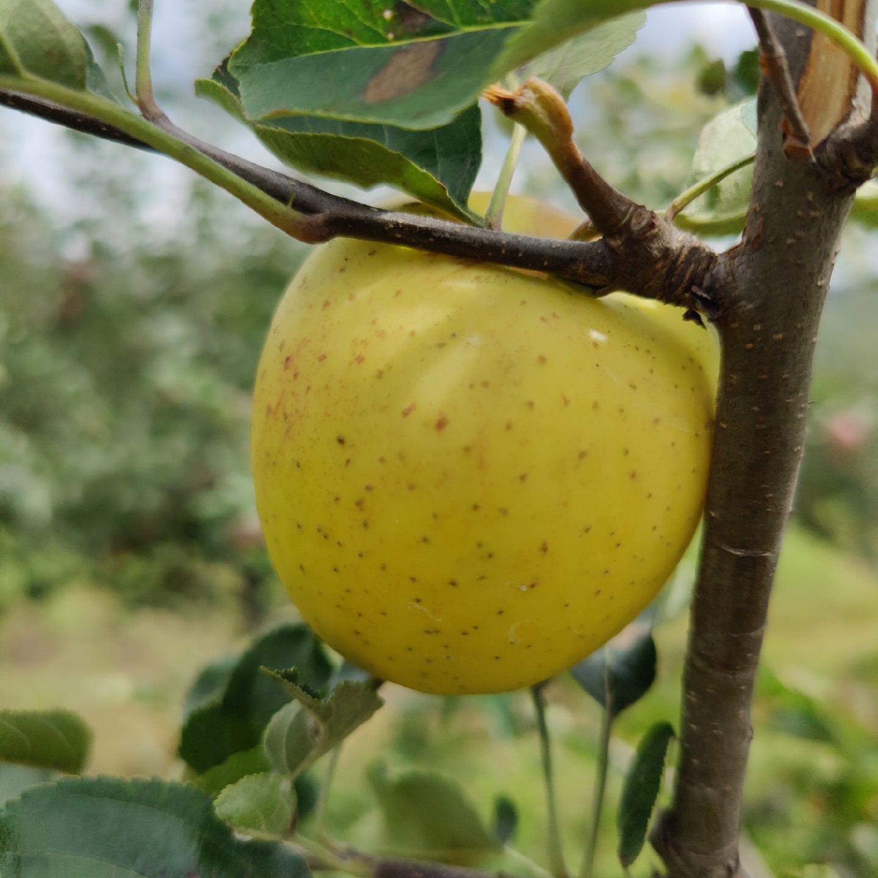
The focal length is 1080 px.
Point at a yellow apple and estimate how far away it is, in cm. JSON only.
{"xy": [474, 457], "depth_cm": 16.9}
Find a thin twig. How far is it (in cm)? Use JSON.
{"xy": [563, 149], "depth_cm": 15.9}
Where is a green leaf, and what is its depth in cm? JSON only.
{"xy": [369, 149], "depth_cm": 17.3}
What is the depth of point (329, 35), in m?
0.16
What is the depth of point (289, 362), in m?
0.19
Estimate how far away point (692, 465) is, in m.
0.19
